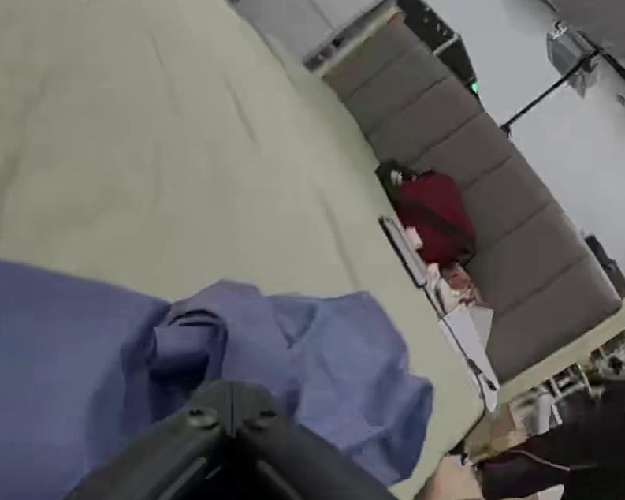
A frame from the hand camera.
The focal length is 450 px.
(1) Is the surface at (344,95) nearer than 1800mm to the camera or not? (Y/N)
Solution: Y
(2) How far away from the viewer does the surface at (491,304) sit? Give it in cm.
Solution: roughly 106.6cm
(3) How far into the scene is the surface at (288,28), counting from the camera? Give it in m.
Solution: roughly 2.872m
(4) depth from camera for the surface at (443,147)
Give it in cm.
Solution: roughly 116.6cm
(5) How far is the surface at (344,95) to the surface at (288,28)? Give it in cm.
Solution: roughly 188.4cm
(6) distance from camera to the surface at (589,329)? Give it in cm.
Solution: roughly 94.7cm
